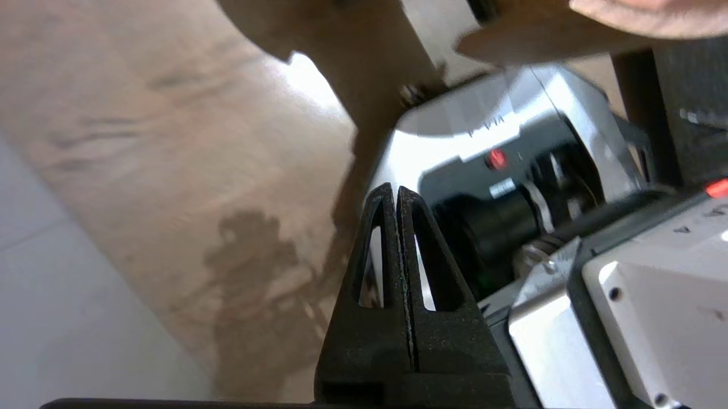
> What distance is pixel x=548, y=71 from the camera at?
Roughly 56.8 centimeters.
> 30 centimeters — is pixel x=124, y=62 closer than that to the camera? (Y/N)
N.
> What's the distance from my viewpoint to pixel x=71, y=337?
Roughly 59.8 centimeters.
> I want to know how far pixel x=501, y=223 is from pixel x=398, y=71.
Roughly 40.0 centimeters.
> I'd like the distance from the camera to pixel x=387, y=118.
Roughly 81.6 centimeters.
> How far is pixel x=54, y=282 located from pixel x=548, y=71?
Roughly 89.4 centimeters.
